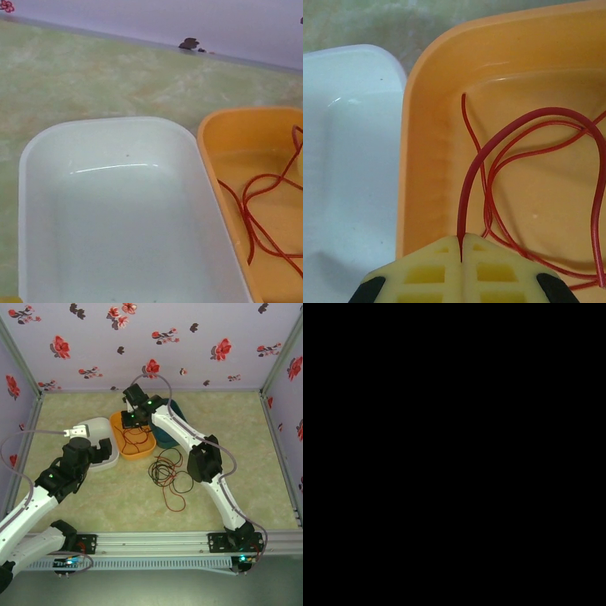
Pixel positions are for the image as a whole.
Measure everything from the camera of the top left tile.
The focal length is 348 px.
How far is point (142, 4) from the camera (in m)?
0.511
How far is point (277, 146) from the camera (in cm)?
42.8
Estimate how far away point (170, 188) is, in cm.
37.8
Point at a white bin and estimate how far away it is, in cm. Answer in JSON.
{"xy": [133, 257], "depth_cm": 32.8}
